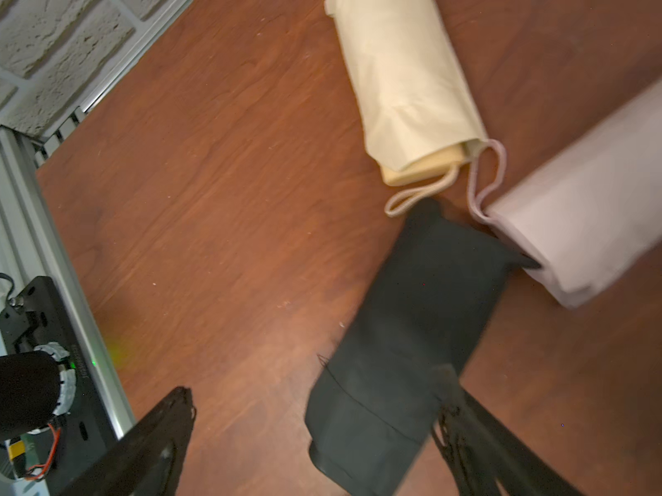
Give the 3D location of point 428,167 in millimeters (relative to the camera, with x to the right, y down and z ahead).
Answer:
(64, -49, 183)

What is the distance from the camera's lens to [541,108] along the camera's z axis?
0.198 meters

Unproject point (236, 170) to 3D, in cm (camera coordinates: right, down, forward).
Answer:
(-8.7, -6.6, 25.3)

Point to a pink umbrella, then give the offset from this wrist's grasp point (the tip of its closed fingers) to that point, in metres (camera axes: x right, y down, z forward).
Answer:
(622, 181), offset (0.154, -0.082, 0.053)

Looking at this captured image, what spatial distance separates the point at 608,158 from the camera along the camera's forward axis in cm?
15.2

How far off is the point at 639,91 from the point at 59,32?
1.831ft

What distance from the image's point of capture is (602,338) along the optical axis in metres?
0.176

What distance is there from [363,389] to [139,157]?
0.983ft

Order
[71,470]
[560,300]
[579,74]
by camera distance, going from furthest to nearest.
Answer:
[71,470]
[579,74]
[560,300]

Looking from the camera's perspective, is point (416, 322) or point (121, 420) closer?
point (416, 322)

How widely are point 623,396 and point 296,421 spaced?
0.679 feet

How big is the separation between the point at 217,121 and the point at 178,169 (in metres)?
0.058

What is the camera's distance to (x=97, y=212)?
0.288 m

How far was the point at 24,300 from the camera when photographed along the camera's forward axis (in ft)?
0.906

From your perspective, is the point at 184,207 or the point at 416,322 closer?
the point at 416,322

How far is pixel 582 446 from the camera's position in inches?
6.73

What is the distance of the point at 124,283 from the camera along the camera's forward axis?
0.871 ft

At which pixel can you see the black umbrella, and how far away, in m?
[420, 309], 0.168 m

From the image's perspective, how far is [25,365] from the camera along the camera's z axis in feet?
0.730

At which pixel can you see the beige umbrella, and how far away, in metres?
(404, 86), 0.179 metres
